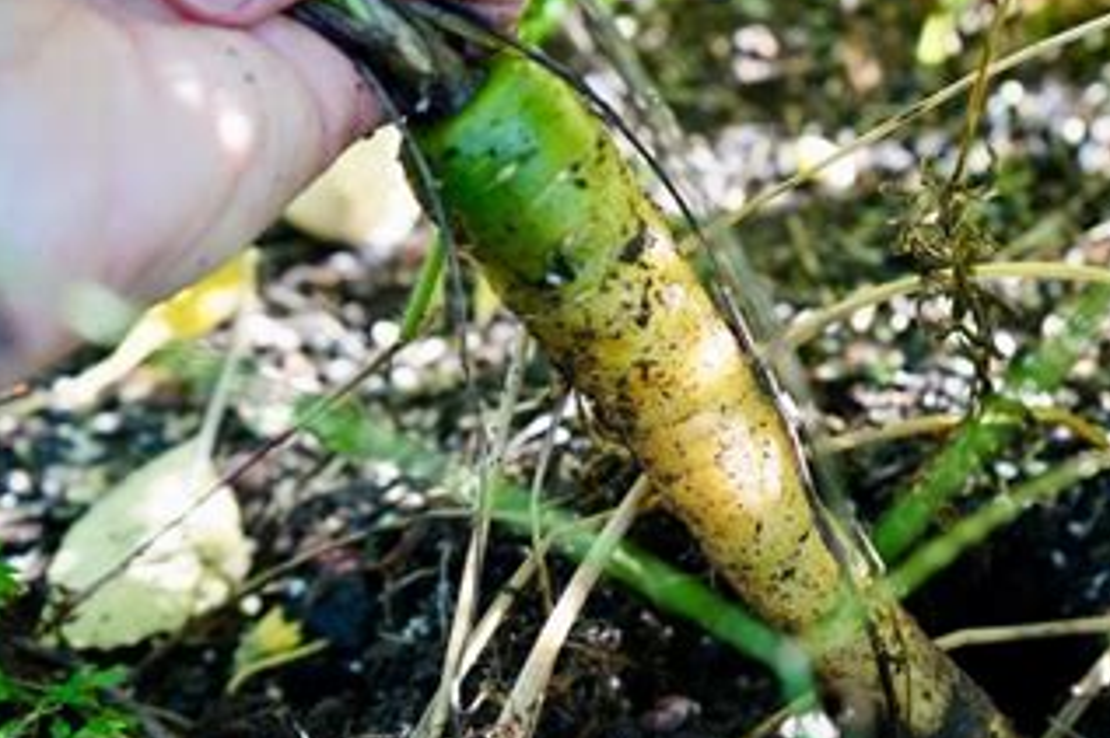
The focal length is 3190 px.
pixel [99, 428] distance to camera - 69 centimetres
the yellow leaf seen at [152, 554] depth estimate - 62 centimetres
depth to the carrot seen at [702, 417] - 50 centimetres
